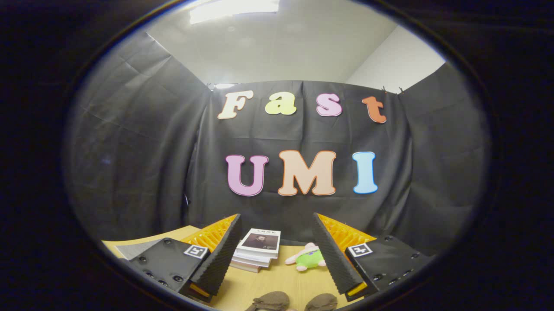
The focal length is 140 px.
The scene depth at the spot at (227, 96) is 47.9 inches.
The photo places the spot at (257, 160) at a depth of 38.4 inches.
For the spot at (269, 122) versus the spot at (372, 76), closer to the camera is the spot at (269, 122).
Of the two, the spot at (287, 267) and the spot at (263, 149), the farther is the spot at (263, 149).
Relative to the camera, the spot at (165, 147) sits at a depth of 30.6 inches.
